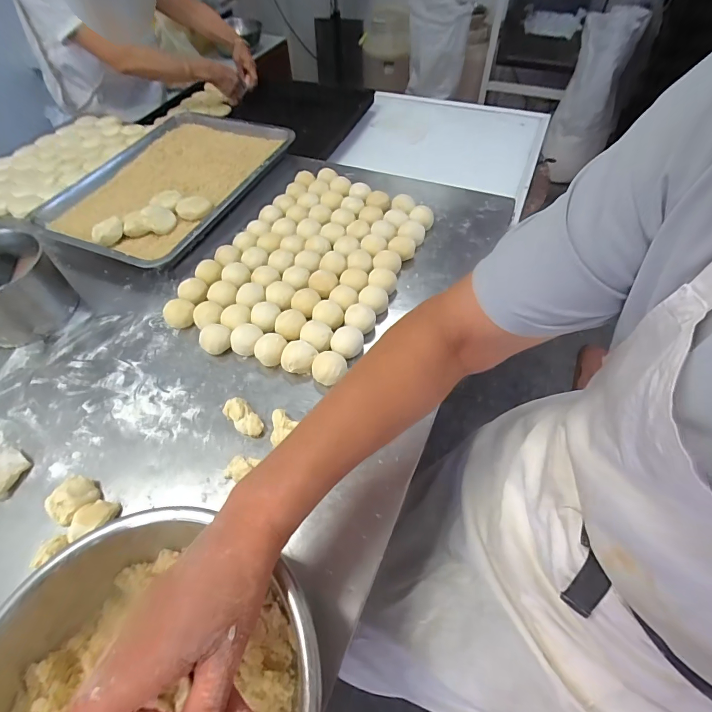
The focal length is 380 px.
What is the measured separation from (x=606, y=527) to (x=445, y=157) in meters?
1.179

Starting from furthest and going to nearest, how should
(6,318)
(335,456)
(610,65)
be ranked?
(610,65) → (6,318) → (335,456)

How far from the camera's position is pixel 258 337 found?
0.543 meters

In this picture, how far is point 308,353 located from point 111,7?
1.221 meters

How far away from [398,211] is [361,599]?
0.590m

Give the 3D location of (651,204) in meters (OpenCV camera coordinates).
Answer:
(0.159, -0.081, 0.203)

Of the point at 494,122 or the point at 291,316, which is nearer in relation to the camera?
the point at 291,316

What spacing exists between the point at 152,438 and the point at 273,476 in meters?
0.277

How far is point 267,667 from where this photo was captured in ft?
1.041

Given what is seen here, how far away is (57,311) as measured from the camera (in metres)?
0.585

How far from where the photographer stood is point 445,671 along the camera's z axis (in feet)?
1.423

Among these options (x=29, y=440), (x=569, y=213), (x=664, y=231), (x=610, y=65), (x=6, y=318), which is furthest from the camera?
(x=610, y=65)

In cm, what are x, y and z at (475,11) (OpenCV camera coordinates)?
(63.1, -182.8, 201.2)

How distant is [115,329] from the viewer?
584 mm

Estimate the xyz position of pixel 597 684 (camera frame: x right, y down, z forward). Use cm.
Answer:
(23.2, 31.7, 36.6)

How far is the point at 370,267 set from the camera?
627mm

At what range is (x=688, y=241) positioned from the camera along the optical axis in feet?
0.633

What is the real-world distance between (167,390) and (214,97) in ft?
3.273

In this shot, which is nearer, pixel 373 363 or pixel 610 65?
pixel 373 363

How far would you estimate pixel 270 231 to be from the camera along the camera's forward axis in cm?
68.4

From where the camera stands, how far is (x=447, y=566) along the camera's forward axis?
20.26 inches

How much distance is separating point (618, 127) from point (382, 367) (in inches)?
102.20

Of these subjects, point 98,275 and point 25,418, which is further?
point 98,275
